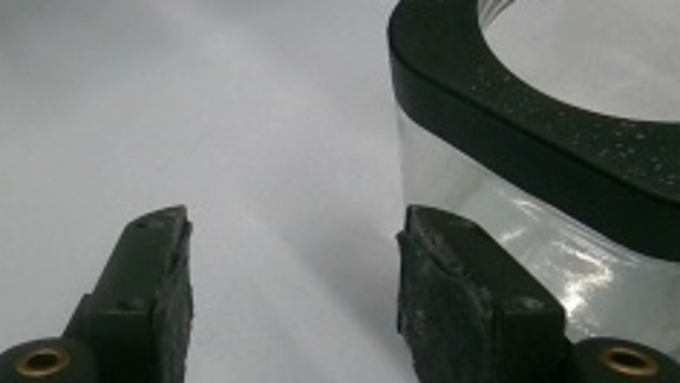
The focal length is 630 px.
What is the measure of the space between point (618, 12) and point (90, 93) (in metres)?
0.20

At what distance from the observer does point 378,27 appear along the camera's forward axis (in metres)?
0.24

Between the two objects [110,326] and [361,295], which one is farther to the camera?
[361,295]

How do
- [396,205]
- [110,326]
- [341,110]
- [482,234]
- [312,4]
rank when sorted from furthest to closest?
[312,4], [341,110], [396,205], [482,234], [110,326]

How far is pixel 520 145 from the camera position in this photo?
10.5 centimetres

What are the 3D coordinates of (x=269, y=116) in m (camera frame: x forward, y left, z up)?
(0.226, 0.026, 0.027)

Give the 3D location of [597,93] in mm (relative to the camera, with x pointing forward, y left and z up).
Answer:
(211, -79, 30)

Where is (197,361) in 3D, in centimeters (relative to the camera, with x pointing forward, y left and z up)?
(17.3, 4.1, -4.8)

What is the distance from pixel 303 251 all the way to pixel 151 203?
0.06 meters

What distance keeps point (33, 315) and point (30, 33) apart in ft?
0.51

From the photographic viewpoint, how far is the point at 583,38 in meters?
0.23

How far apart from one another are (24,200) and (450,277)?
187mm

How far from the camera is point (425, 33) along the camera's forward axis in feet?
0.39

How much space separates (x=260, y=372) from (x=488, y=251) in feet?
0.32

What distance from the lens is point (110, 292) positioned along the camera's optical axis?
0.07m

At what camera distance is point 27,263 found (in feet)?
0.66

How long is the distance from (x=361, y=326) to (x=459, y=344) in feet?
0.31

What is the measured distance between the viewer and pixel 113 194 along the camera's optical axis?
21.4 cm

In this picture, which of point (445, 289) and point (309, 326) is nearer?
point (445, 289)

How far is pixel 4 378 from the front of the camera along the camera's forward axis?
0.205 feet

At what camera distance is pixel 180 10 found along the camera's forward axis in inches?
10.69

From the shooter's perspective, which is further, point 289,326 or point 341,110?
point 341,110

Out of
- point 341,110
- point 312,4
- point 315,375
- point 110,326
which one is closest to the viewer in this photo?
point 110,326
